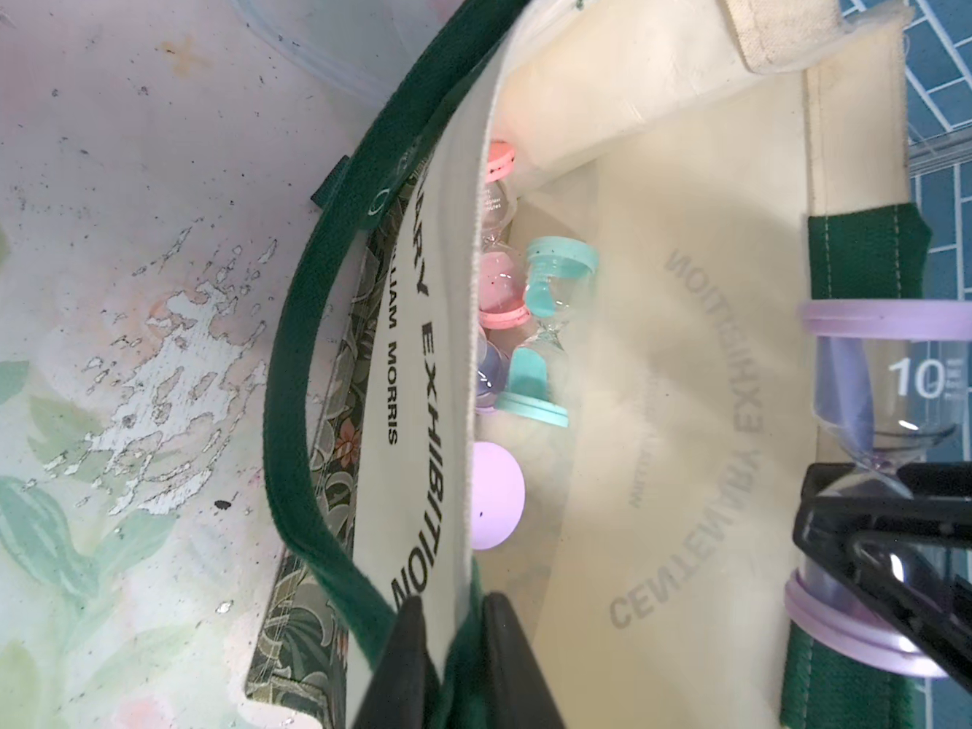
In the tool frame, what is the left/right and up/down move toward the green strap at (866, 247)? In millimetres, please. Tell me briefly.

It's 154mm right and 23mm up in the gripper's frame.

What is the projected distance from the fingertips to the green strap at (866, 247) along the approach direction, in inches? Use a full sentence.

Along the gripper's pointing direction, the green strap at (866, 247) lies ahead of the fingertips by 4.5in.

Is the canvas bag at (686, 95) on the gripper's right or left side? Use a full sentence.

Compared with the jaws, the canvas bag at (686, 95) is off to the right.

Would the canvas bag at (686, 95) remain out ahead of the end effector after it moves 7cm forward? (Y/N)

Y

